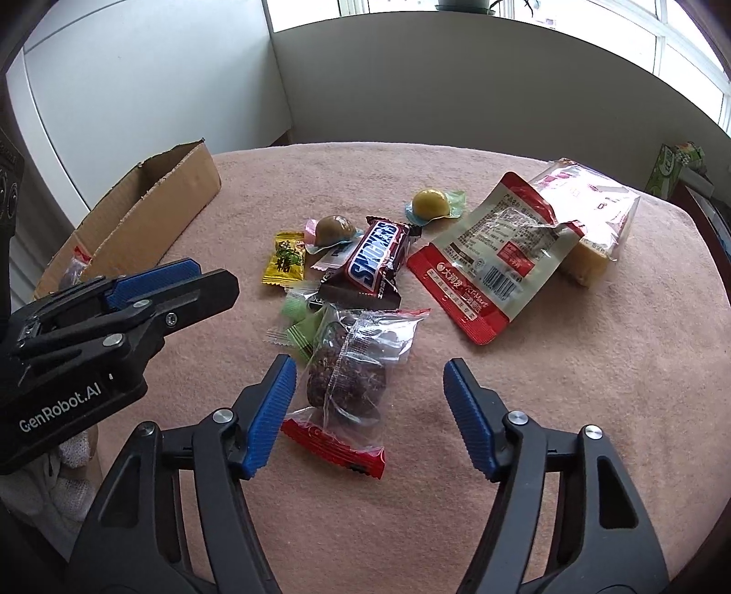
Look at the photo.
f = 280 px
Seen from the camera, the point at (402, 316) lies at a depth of 13 cm.
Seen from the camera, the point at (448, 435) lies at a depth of 11 cm.
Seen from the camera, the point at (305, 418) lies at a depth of 12 cm.
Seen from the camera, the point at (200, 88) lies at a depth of 39 cm.
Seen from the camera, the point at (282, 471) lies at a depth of 11 cm.
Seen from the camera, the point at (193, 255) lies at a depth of 22 cm.
